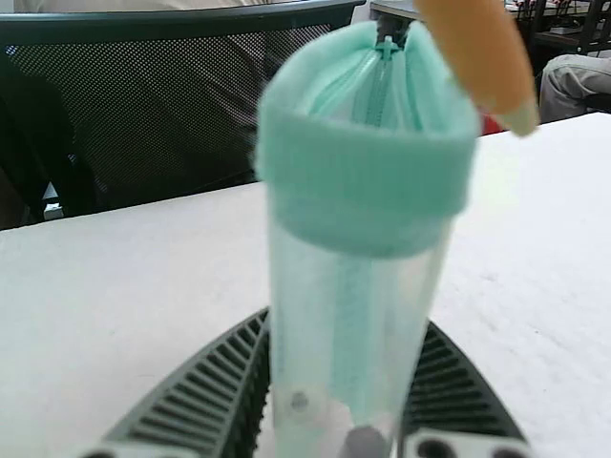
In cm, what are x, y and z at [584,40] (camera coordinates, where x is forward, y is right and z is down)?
(158.6, 102.4, -69.8)

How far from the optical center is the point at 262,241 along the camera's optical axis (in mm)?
405

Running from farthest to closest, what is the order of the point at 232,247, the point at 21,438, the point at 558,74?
the point at 558,74 > the point at 232,247 > the point at 21,438

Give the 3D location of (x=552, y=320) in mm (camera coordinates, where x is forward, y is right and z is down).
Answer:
(315, 178, 66)

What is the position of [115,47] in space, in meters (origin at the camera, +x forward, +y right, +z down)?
(0.497, -0.220, -0.209)

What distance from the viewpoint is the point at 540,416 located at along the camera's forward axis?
252 millimetres

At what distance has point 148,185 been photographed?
64.0 cm

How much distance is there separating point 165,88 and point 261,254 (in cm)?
29.7

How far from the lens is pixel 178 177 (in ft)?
2.127

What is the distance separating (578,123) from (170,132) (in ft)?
1.931

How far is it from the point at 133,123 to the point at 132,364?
383mm

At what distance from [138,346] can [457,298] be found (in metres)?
0.239

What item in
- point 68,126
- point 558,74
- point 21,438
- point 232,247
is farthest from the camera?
point 558,74

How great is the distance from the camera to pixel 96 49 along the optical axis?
49.1cm

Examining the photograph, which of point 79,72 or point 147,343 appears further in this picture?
point 79,72

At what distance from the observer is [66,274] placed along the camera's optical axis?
0.373 m

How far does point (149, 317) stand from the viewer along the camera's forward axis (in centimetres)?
32.7

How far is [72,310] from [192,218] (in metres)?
0.146

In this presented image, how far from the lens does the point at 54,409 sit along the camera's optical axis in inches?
10.39

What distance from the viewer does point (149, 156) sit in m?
0.614

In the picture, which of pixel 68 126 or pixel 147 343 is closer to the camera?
pixel 147 343

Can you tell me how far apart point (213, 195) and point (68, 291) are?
0.180 m
